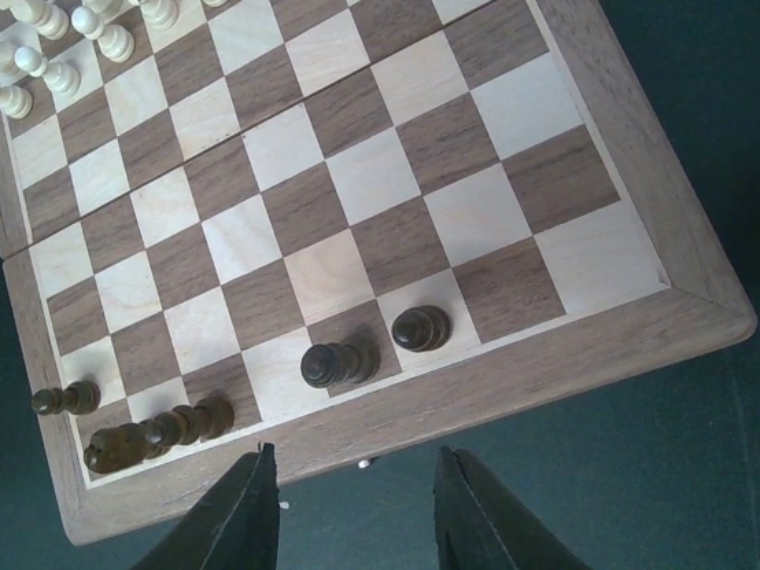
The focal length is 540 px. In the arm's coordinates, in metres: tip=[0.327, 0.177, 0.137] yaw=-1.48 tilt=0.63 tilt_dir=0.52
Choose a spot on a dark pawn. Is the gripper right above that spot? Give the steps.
Dark pawn: pixel (420, 330)
Spot straight below the gripper: (439, 414)
Gap right in the picture ≈ 0.001 m
Gap up in the picture ≈ 0.029 m
Picture right, in the arm's axes = (cos(yaw), sin(yaw)) = (cos(-1.48), sin(-1.48)) = (0.091, -0.996)
Picture up, in the arm's axes = (-sin(yaw), cos(yaw)) = (0.996, 0.091)
Move = gap right × picture right + gap up × picture up = 0.001 × (0.091, -0.996) + 0.029 × (0.996, 0.091) = (0.029, 0.002) m
Target = tip + move = (0.327, 0.177) + (0.029, 0.002) = (0.356, 0.179) m
Length of the move = √(0.029² + 0.002²) = 0.029 m
Lined up (within 0.02 m)? 0.029 ≥ 0.02, so no
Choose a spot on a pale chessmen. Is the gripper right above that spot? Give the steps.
Pale chessmen: pixel (115, 41)
Spot straight below the gripper: (439, 414)
Gap right in the picture ≈ -0.143 m
Gap up in the picture ≈ 0.166 m
Picture right, in the arm's axes = (cos(yaw), sin(yaw)) = (cos(-1.48), sin(-1.48)) = (0.091, -0.996)
Picture up, in the arm's axes = (-sin(yaw), cos(yaw)) = (0.996, 0.091)
Move = gap right × picture right + gap up × picture up = -0.143 × (0.091, -0.996) + 0.166 × (0.996, 0.091) = (0.152, 0.158) m
Target = tip + move = (0.327, 0.177) + (0.152, 0.158) = (0.479, 0.335) m
Length of the move = √(0.152² + 0.158²) = 0.219 m
Lined up (within 0.02 m)? 0.219 ≥ 0.02, so no
